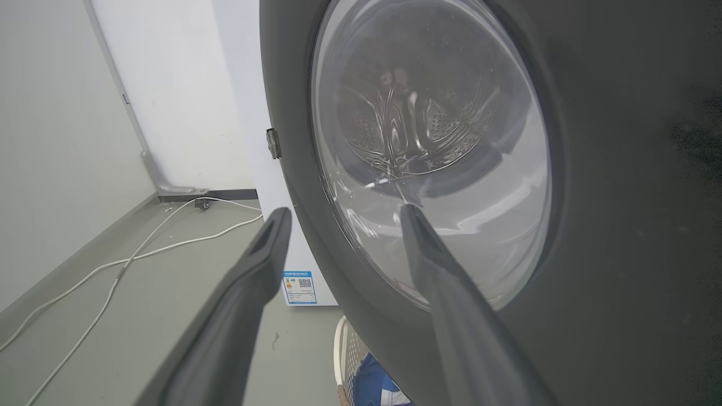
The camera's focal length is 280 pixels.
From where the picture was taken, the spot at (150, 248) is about 0.954 m away.
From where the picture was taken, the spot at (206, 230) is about 1.039 m away.
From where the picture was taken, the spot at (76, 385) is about 0.550 m away.
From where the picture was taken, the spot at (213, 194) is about 1.207 m away.
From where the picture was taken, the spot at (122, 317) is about 0.706 m away.
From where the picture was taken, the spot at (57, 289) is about 0.779 m away.
